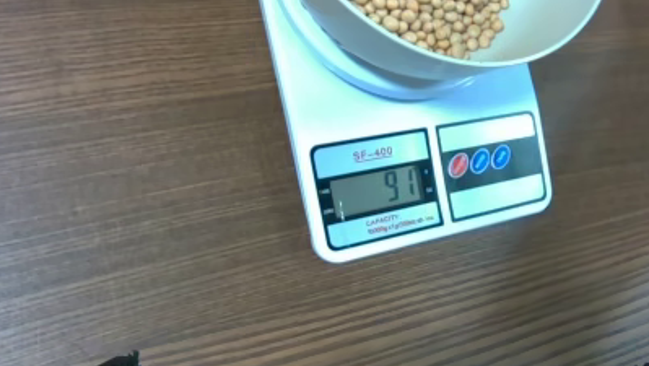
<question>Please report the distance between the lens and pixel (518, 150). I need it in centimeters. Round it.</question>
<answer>The depth is 30 cm.</answer>
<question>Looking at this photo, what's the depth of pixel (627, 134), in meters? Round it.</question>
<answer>Close to 0.35 m.</answer>
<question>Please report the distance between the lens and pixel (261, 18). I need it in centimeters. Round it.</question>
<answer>The camera is 30 cm from pixel (261, 18).</answer>
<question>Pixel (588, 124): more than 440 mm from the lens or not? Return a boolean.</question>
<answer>False</answer>
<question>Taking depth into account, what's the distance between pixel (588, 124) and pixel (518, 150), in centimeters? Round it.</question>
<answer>roughly 8 cm</answer>
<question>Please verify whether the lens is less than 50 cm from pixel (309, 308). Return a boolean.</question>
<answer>True</answer>
